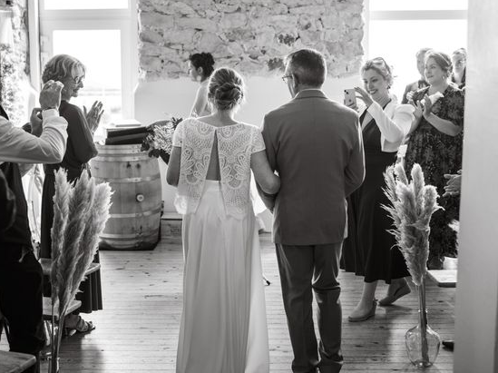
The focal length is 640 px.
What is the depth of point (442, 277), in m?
3.010
